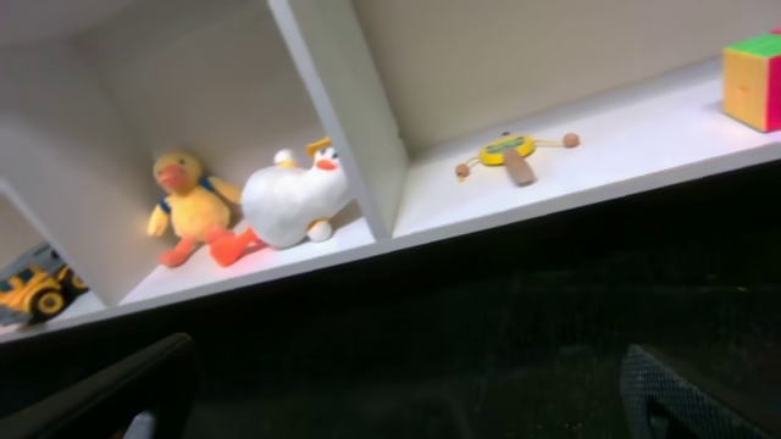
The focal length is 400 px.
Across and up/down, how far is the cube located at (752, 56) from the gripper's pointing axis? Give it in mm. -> The in-plane displacement from the gripper axis to the cube located at (752, 56) amounts to 231 mm right and 47 mm up.
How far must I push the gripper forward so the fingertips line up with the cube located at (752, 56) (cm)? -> 20.9 cm.
